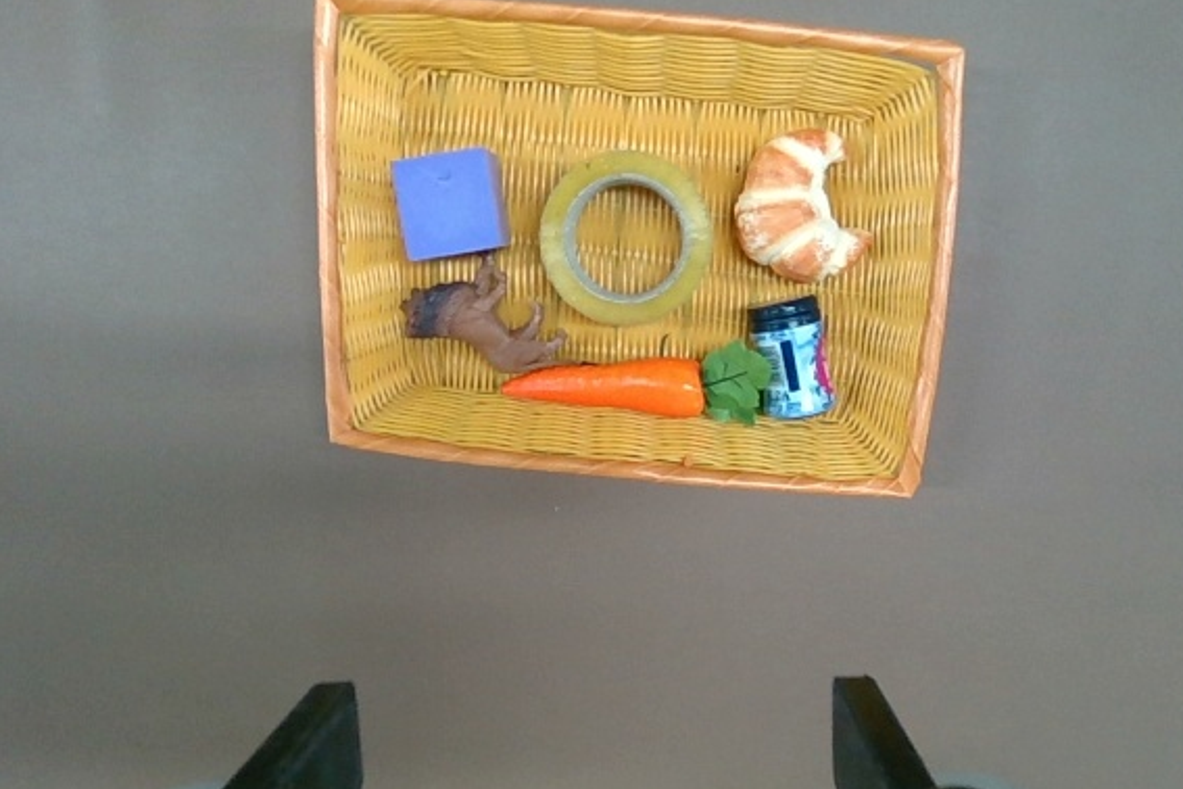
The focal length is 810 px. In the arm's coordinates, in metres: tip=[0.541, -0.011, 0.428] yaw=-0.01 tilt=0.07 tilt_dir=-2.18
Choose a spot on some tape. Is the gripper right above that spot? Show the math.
Tape: at (612, 170)
Spot straight below the gripper: (653, 383)
Offset right in the image ≈ -0.024 m
Offset up in the image ≈ 0.140 m
Image right, in the arm's axes = (cos(yaw), sin(yaw)) = (cos(-0.01), sin(-0.01)) = (1.000, -0.010)
Image up, in the arm's axes = (-sin(yaw), cos(yaw)) = (0.010, 1.000)
Move = offset right × image right + offset up × image up = -0.024 × (1.000, -0.010) + 0.140 × (0.010, 1.000) = (-0.023, 0.140) m
Goal = tip + move = (0.541, -0.011) + (-0.023, 0.140) = (0.518, 0.129) m
Length of the move = √((-0.023)² + 0.140²) = 0.142 m
Lined up (within 0.02 m)? 0.142 ≥ 0.02, so no
